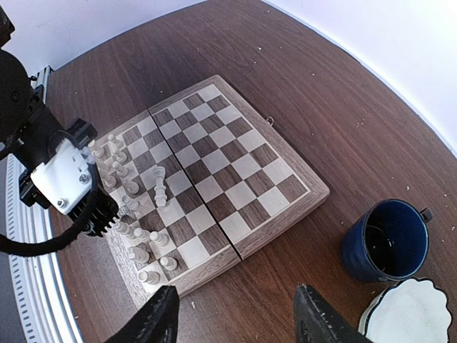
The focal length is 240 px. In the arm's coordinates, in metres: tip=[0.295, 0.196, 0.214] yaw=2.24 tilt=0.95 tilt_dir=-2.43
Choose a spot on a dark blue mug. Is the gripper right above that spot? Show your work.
Dark blue mug: pixel (384, 246)
Going straight down, the gripper lands at: (245, 299)
Error right in the picture ≈ 0.187 m
Error up in the picture ≈ 0.047 m
Picture right, in the arm's axes = (cos(yaw), sin(yaw)) = (cos(2.24), sin(2.24)) = (-0.620, 0.784)
Picture up, in the arm's axes = (-sin(yaw), cos(yaw)) = (-0.784, -0.620)
Move = error right × picture right + error up × picture up = 0.187 × (-0.620, 0.784) + 0.047 × (-0.784, -0.620) = (-0.153, 0.117) m
New position = tip + move = (0.295, 0.196) + (-0.153, 0.117) = (0.142, 0.313) m
Distance to move = √((-0.153)² + 0.117²) = 0.193 m
Lined up (within 0.02 m)? 0.193 ≥ 0.02, so no
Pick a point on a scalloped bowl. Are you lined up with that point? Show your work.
Scalloped bowl: pixel (410, 312)
Going straight down, the gripper lands at: (245, 299)
Error right in the picture ≈ 0.200 m
Error up in the picture ≈ -0.046 m
Picture right, in the arm's axes = (cos(yaw), sin(yaw)) = (cos(2.24), sin(2.24)) = (-0.620, 0.784)
Picture up, in the arm's axes = (-sin(yaw), cos(yaw)) = (-0.784, -0.620)
Move = error right × picture right + error up × picture up = 0.200 × (-0.620, 0.784) + (-0.046) × (-0.784, -0.620) = (-0.088, 0.185) m
New position = tip + move = (0.295, 0.196) + (-0.088, 0.185) = (0.207, 0.381) m
Distance to move = √((-0.088)² + 0.185²) = 0.205 m
Lined up (within 0.02 m)? 0.205 ≥ 0.02, so no
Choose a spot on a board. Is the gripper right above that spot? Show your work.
Board: pixel (240, 186)
Going straight down, the gripper lands at: (245, 299)
Error right in the picture ≈ -0.003 m
Error up in the picture ≈ 0.141 m
Picture right, in the arm's axes = (cos(yaw), sin(yaw)) = (cos(2.24), sin(2.24)) = (-0.620, 0.784)
Picture up, in the arm's axes = (-sin(yaw), cos(yaw)) = (-0.784, -0.620)
Move = error right × picture right + error up × picture up = -0.003 × (-0.620, 0.784) + 0.141 × (-0.784, -0.620) = (-0.109, -0.090) m
New position = tip + move = (0.295, 0.196) + (-0.109, -0.090) = (0.186, 0.106) m
Distance to move = √((-0.109)² + (-0.090)²) = 0.141 m
Lined up (within 0.02 m)? 0.141 ≥ 0.02, so no
